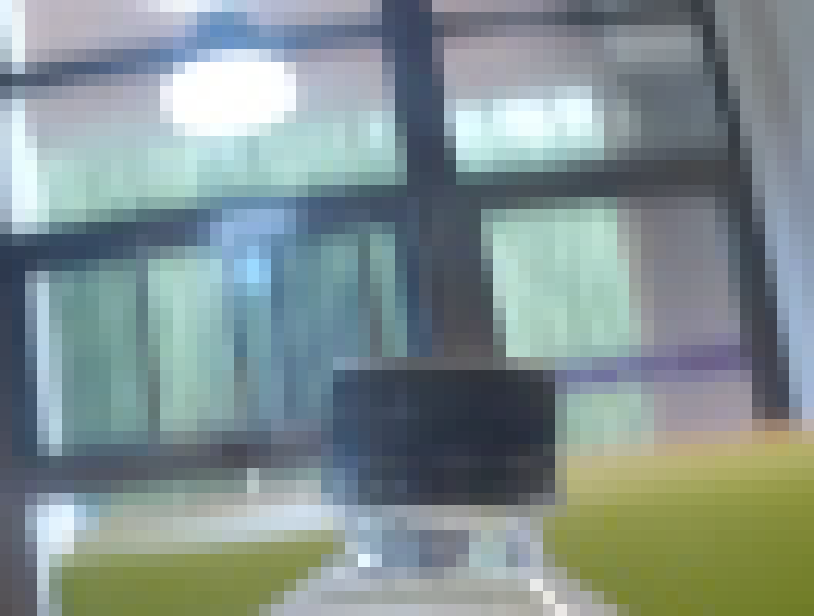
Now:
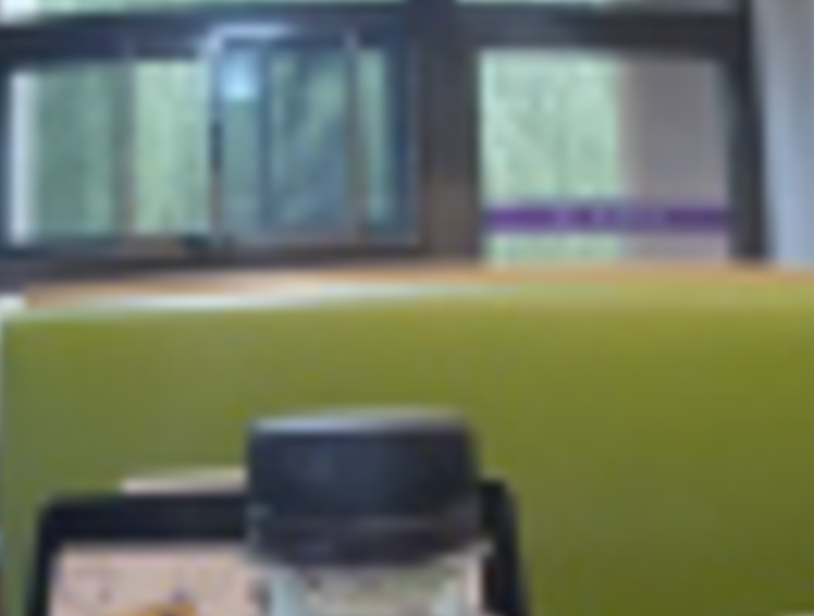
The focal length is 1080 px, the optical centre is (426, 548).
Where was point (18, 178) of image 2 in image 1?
[45, 382]
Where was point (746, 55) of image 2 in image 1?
[744, 190]
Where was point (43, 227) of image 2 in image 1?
[74, 431]
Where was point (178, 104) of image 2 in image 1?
[195, 295]
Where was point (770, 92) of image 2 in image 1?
[773, 225]
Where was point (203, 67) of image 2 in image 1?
[216, 257]
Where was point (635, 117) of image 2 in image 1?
[643, 263]
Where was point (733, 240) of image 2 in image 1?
[754, 381]
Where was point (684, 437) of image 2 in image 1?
[723, 610]
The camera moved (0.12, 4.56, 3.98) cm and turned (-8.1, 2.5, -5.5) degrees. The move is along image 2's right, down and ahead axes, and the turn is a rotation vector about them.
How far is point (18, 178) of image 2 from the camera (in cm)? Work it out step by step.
Match in image 1: (45, 382)
Lens distortion: too large to triangulate
Estimated depth ≈ 258.2 cm
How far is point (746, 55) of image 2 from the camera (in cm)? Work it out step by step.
Match in image 1: (744, 190)
Lens distortion: too large to triangulate
Estimated depth ≈ 297.9 cm
